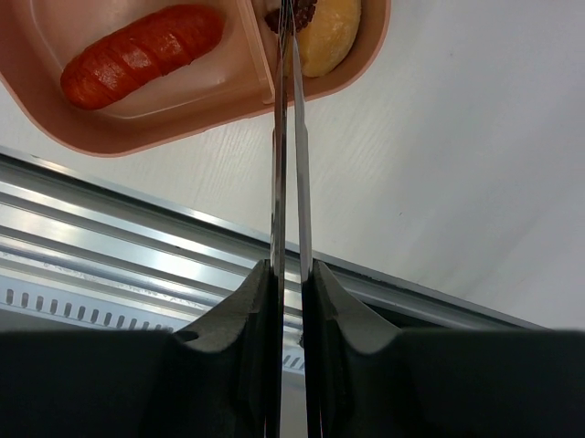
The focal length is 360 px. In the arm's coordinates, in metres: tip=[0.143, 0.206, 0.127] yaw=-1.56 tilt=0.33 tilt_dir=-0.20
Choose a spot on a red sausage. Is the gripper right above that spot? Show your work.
Red sausage: at (142, 55)
Spot straight below the gripper: (281, 161)
Offset right in the picture ~ -0.067 m
Offset up in the picture ~ 0.075 m
Picture right, in the arm's axes = (cos(yaw), sin(yaw)) = (cos(-1.56), sin(-1.56)) = (0.011, -1.000)
Picture up, in the arm's axes = (-sin(yaw), cos(yaw)) = (1.000, 0.011)
Move = offset right * picture right + offset up * picture up = -0.067 * (0.011, -1.000) + 0.075 * (1.000, 0.011) = (0.074, 0.068) m
New position = tip + move = (0.143, 0.206) + (0.074, 0.068) = (0.217, 0.274) m
Length of the move = sqrt(0.074**2 + 0.068**2) = 0.100 m
Lined up (within 0.02 m)? 0.100 >= 0.02, so no
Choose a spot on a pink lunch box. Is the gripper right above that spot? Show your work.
Pink lunch box: at (183, 132)
Spot straight below the gripper: (281, 161)
Offset right in the picture ~ -0.053 m
Offset up in the picture ~ 0.038 m
Picture right, in the arm's axes = (cos(yaw), sin(yaw)) = (cos(-1.56), sin(-1.56)) = (0.011, -1.000)
Picture up, in the arm's axes = (-sin(yaw), cos(yaw)) = (1.000, 0.011)
Move = offset right * picture right + offset up * picture up = -0.053 * (0.011, -1.000) + 0.038 * (1.000, 0.011) = (0.037, 0.053) m
New position = tip + move = (0.143, 0.206) + (0.037, 0.053) = (0.180, 0.259) m
Length of the move = sqrt(0.037**2 + 0.053**2) = 0.065 m
Lined up (within 0.02 m)? 0.065 >= 0.02, so no
